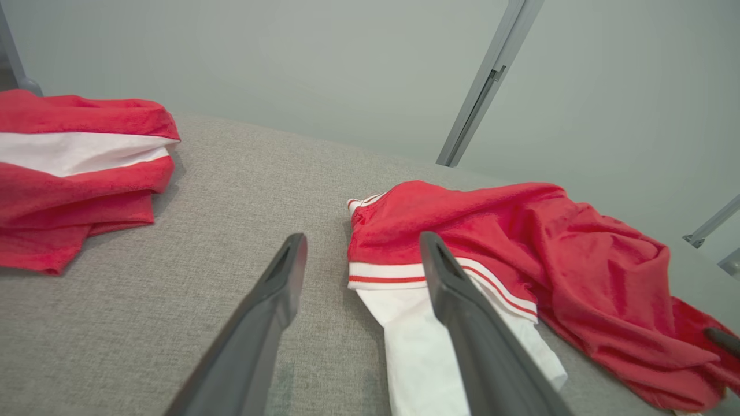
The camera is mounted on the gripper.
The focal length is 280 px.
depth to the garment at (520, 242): 0.225 meters
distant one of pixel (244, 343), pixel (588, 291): pixel (588, 291)
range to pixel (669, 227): 0.911 meters
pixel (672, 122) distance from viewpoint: 0.687 meters
